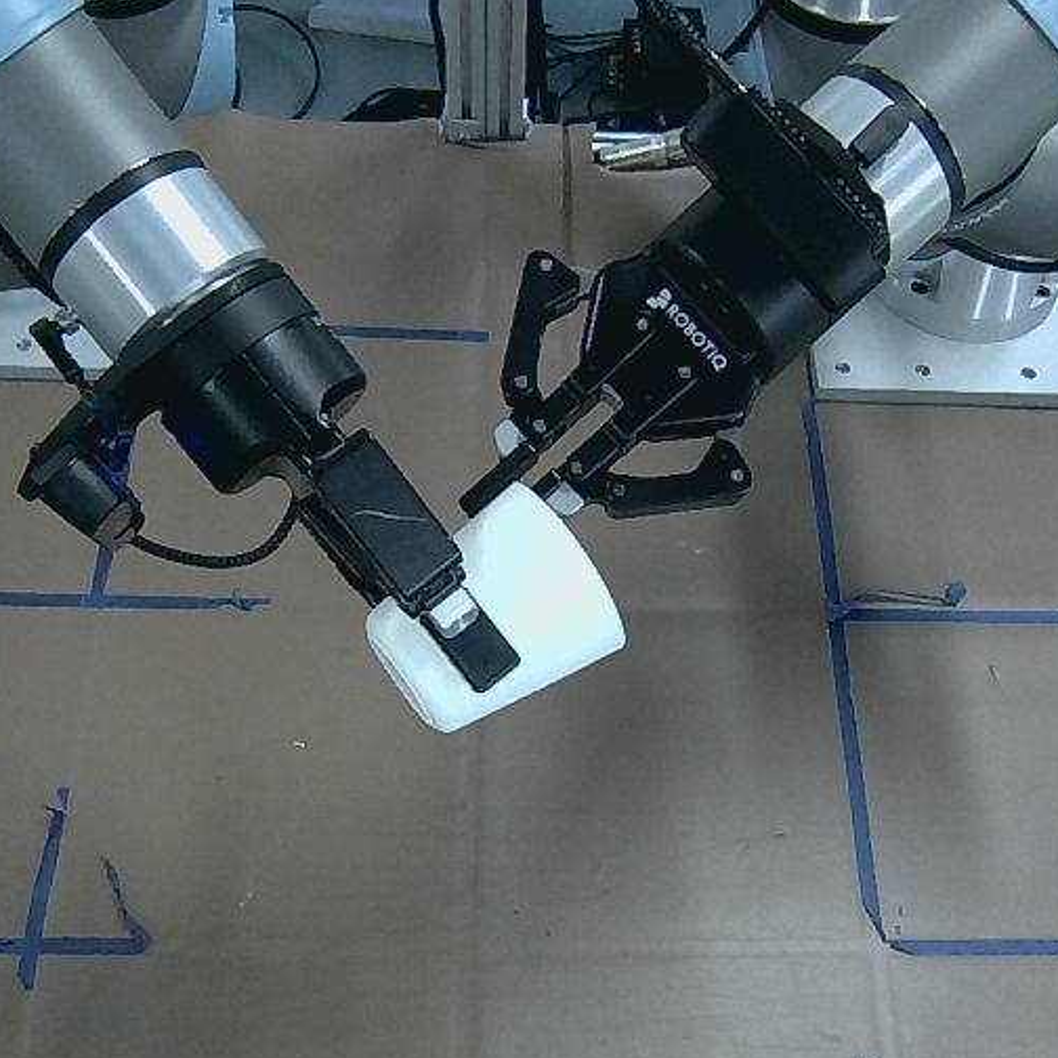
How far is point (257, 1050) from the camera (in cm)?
81.8
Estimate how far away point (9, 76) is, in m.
0.524
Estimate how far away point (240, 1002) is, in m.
0.830
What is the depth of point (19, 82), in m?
0.525
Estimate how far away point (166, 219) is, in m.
0.538
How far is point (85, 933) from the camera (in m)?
0.845
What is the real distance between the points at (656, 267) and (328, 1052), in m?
0.465
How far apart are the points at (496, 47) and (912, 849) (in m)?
0.687
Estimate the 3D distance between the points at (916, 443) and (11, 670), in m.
0.645
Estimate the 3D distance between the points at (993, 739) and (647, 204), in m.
0.509
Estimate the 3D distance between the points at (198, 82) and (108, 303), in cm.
49.3
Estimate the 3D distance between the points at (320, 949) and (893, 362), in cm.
60.2
